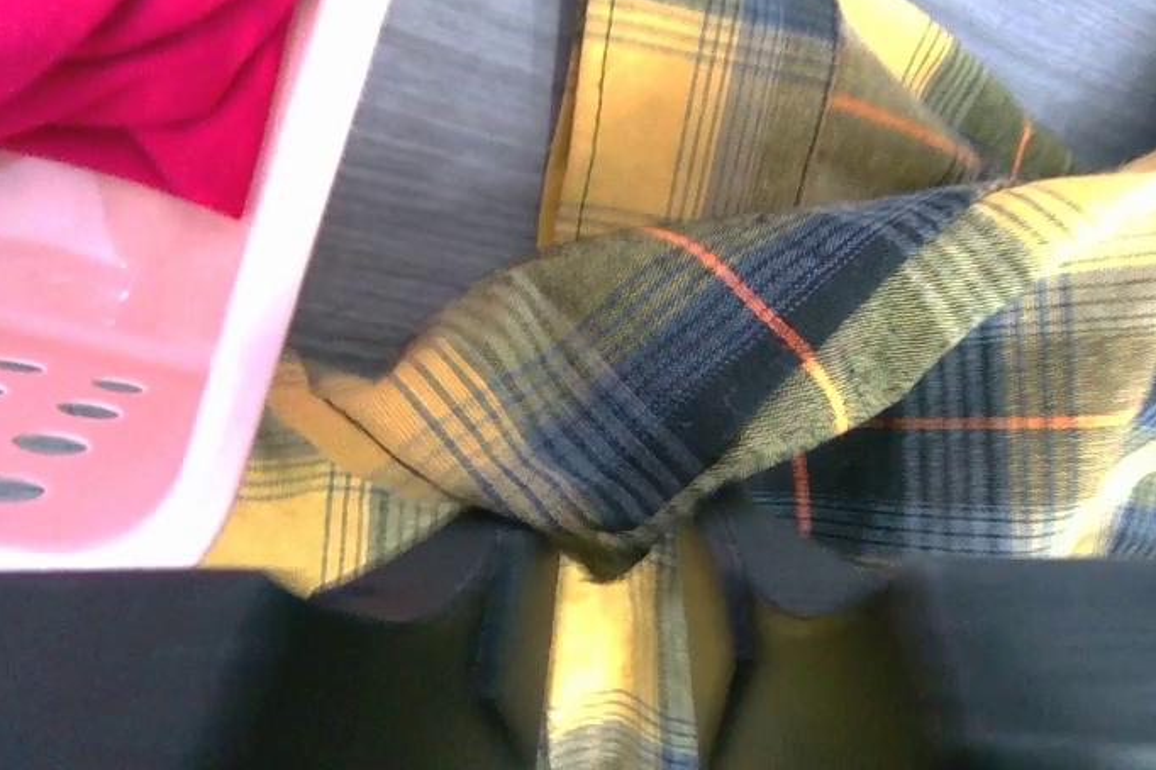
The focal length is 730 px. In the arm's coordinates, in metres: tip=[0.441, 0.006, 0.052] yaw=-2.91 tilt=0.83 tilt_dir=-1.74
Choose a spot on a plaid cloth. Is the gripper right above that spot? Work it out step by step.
Plaid cloth: at (992, 353)
Going straight down, the gripper lands at: (571, 428)
Gap right in the picture ≈ 0.068 m
Gap up in the picture ≈ 0.021 m
Picture right, in the arm's axes = (cos(yaw), sin(yaw)) = (cos(-2.91), sin(-2.91)) = (-0.973, -0.230)
Picture up, in the arm's axes = (-sin(yaw), cos(yaw)) = (0.230, -0.973)
Move = gap right × picture right + gap up × picture up = 0.068 × (-0.973, -0.230) + 0.021 × (0.230, -0.973) = (-0.061, -0.036) m
Target = tip + move = (0.441, 0.006) + (-0.061, -0.036) = (0.380, -0.030) m
Length of the move = √((-0.061)² + (-0.036)²) = 0.071 m
Lined up (within 0.02 m)? 0.071 ≥ 0.02, so no
